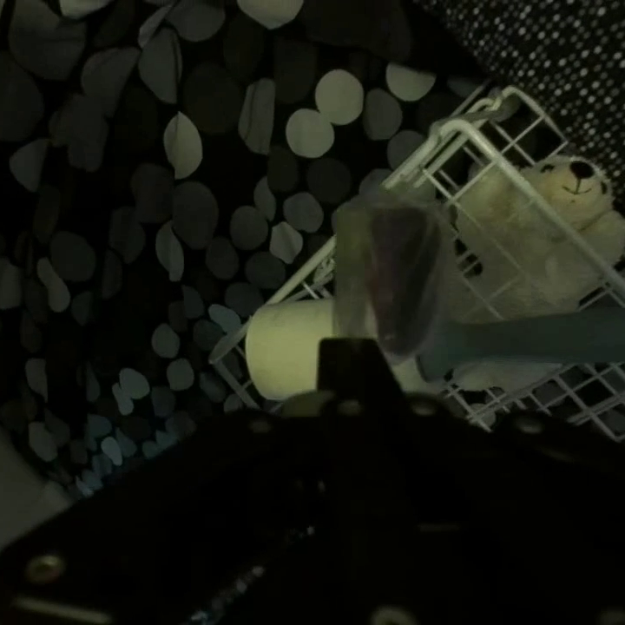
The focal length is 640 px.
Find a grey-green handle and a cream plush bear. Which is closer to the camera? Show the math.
Grey-green handle: pixel (597, 335), depth ≈ 30.0 cm
Cream plush bear: pixel (536, 279), depth ≈ 47.3 cm
Depths: 30.0 < 47.3
Closer to the camera: grey-green handle
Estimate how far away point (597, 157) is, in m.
0.457
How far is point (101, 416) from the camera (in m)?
1.090
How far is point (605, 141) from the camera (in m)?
0.449
